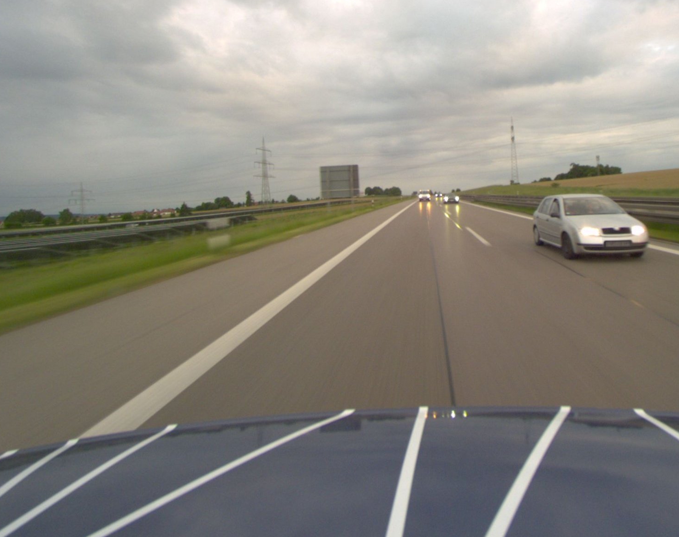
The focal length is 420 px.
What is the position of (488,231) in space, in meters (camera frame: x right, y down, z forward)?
(6.16, -1.44, 16.49)

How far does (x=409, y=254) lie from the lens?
11321mm

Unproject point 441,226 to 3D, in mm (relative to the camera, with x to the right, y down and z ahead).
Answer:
(4989, -1945, 19773)

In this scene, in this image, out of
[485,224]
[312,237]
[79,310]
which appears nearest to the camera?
[79,310]

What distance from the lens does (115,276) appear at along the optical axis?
446 inches

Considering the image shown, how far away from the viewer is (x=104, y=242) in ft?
243

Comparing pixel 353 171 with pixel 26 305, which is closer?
pixel 26 305

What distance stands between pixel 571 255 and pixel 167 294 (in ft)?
29.2

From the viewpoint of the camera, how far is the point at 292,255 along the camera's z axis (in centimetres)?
1260

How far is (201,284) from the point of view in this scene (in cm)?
923

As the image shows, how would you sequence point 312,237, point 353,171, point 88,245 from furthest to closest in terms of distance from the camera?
1. point 88,245
2. point 353,171
3. point 312,237

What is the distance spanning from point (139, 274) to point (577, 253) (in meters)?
11.1

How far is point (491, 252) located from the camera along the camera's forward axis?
11.0 metres

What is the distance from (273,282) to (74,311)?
299 centimetres

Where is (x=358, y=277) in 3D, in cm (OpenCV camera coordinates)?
(45, 18, 870)

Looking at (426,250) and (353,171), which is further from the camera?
(353,171)

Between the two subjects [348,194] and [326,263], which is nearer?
[326,263]

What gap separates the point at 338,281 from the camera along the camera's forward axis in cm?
851

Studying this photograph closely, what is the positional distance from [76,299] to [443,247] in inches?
340

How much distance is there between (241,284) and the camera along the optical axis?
8.90 metres

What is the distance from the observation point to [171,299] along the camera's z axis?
8006 mm

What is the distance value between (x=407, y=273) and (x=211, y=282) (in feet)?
13.1

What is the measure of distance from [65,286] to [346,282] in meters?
5.70
